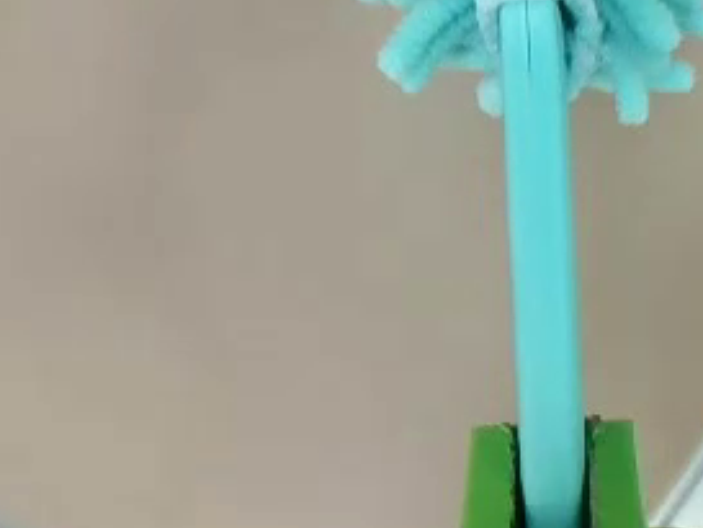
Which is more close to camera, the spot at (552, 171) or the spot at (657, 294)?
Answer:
The nearer one is the spot at (552, 171).
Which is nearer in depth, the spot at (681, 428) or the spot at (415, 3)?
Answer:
That would be the spot at (415, 3).
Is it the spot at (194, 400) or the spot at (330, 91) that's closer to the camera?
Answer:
Closer: the spot at (330, 91)
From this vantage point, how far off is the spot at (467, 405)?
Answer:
Close to 17.5 inches.
